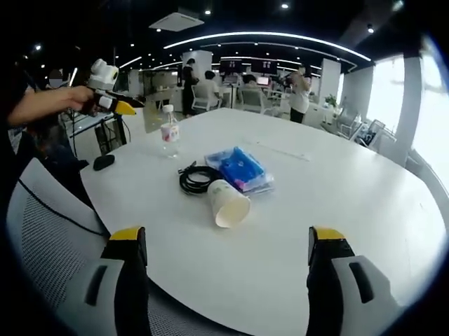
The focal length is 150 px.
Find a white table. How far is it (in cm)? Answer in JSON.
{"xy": [351, 204], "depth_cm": 30.8}
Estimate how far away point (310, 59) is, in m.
3.86
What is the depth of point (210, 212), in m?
0.30
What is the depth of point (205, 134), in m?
0.68
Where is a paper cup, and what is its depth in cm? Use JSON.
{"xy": [228, 204], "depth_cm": 25.0}
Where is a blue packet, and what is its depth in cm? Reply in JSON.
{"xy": [242, 168], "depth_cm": 39.0}
